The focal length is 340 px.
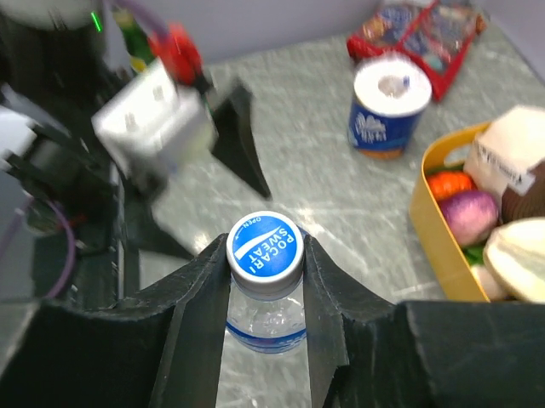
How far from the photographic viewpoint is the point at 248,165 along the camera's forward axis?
0.29m

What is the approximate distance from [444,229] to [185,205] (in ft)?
1.19

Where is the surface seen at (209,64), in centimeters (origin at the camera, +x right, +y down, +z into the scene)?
(-13.7, -27.6, 66.5)

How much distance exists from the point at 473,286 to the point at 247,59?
21.98 inches

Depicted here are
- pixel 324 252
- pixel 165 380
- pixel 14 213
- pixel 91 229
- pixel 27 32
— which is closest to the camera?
pixel 165 380

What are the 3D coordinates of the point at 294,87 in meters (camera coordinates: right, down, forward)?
(0.028, -0.212, 0.615)

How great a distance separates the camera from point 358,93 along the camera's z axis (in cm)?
46.1

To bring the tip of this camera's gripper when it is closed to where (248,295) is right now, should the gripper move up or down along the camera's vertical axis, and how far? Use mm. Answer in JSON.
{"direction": "down", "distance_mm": 18}

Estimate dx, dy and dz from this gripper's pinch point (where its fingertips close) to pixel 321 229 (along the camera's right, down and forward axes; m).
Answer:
(0.067, 0.020, 0.334)

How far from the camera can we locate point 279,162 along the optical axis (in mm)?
542

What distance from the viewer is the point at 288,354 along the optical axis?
0.41 m

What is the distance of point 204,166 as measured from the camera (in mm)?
552

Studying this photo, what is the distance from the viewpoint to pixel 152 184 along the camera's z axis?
0.627 feet

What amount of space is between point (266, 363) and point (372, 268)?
0.601 feet

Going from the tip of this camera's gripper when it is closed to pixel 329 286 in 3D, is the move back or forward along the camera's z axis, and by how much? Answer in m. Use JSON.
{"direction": "back", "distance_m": 0.062}

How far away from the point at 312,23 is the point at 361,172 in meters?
0.36

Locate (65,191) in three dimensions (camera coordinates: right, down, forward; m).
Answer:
(-0.300, -0.015, 0.467)

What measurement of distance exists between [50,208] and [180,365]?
56.4 centimetres

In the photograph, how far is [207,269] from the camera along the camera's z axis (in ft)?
0.33

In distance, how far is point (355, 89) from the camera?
0.47 metres

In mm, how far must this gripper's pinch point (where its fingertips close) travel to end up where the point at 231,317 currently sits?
36

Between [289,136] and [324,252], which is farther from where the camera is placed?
[289,136]

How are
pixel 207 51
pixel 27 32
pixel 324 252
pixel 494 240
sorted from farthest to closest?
pixel 207 51 > pixel 494 240 > pixel 27 32 > pixel 324 252

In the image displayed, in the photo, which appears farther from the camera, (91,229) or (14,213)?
(14,213)

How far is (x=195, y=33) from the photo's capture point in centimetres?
64.3

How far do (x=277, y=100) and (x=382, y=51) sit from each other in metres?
0.20

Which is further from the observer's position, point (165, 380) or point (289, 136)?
point (289, 136)
